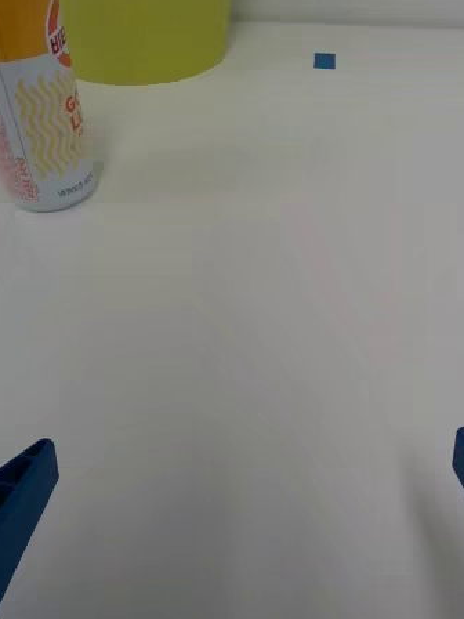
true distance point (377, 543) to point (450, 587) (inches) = 1.0
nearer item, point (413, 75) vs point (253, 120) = point (253, 120)
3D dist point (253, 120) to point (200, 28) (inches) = 4.1
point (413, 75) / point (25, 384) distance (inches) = 16.4
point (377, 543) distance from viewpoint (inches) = 7.2
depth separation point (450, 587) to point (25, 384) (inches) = 2.3
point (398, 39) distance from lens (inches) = 20.9
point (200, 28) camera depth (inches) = 17.2
